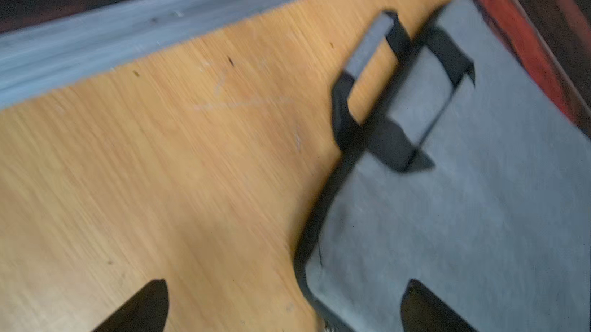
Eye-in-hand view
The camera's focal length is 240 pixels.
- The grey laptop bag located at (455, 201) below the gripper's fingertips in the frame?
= no
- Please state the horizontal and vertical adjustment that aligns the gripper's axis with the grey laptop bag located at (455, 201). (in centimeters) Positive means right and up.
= (+15.2, -3.8)
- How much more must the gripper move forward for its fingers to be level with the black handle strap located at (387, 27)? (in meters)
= 0.243
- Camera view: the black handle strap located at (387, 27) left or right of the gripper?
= right
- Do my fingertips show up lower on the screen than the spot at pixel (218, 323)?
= no
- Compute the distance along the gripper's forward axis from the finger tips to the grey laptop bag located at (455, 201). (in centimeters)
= 10.2
